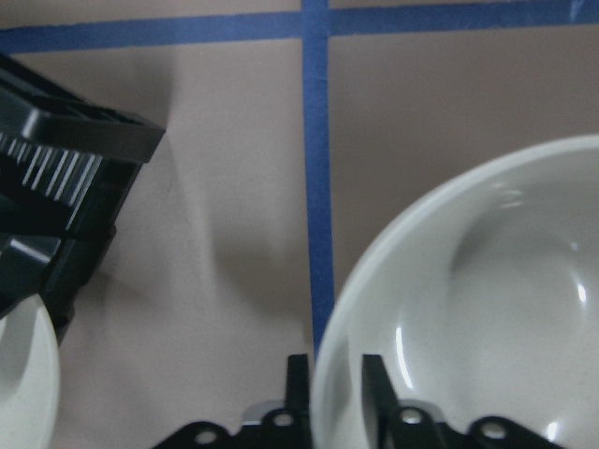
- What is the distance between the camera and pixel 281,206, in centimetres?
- About 18.8 cm
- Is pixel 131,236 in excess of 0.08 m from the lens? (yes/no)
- Yes
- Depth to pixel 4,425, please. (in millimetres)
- About 155 mm
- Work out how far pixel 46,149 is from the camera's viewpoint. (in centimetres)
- About 16.6 cm
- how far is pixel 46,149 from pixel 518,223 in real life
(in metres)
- About 0.188 m
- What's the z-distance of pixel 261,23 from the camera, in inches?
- About 6.7 in
